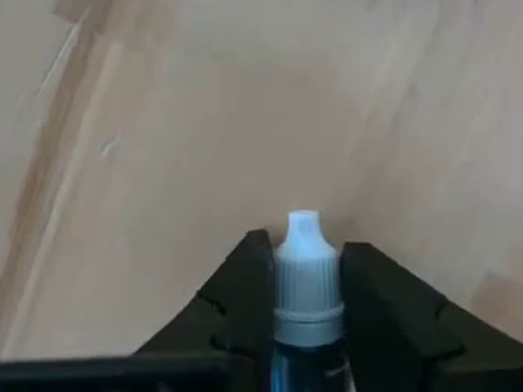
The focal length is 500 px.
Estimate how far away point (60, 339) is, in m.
0.10
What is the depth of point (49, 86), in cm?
9.3
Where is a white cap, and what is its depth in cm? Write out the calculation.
Position in the image: (309, 274)
Opposite edges: (309, 212), (309, 346)
Span in the image = 346 − 212 = 134 px
Real span ≈ 2.5 cm
Depth = focal length × real span / span in the image = 500 × 2.5 / 134 = 9.3 cm
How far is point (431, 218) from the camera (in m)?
0.10
